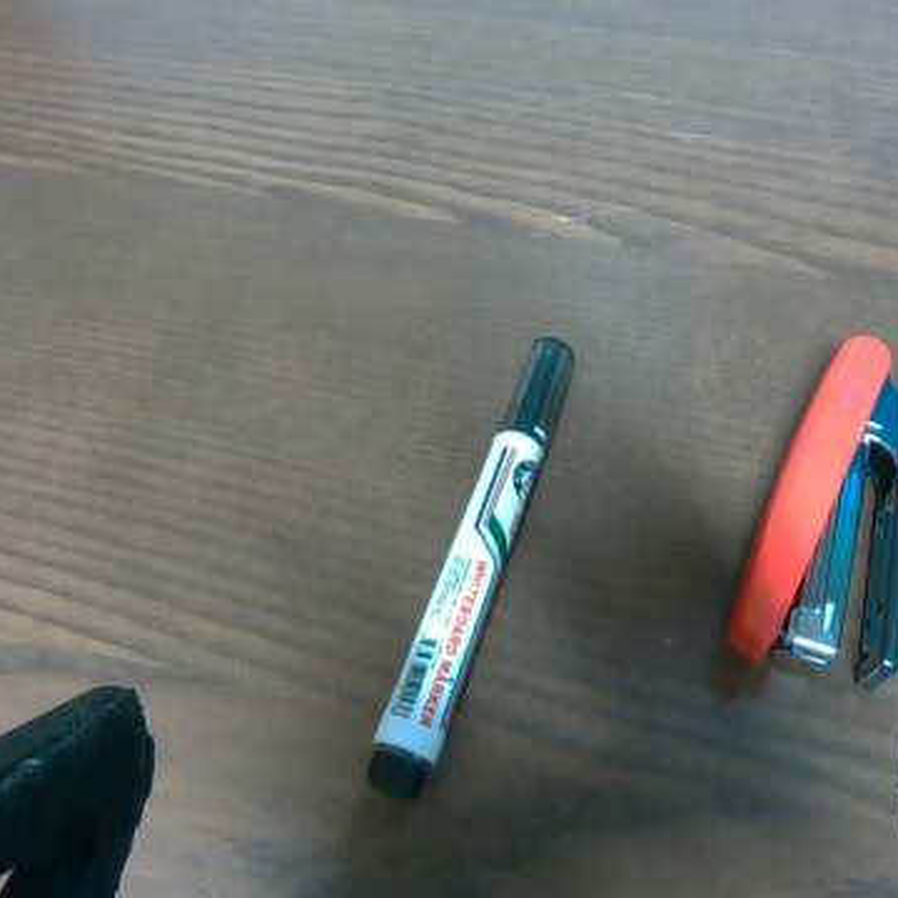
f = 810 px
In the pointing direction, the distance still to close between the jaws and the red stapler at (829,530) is 0.11 m.
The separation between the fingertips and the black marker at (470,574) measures 0.11 m.
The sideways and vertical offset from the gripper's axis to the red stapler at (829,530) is 0.08 m right and 0.04 m down.
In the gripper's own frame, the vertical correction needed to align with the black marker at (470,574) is 0.05 m down.
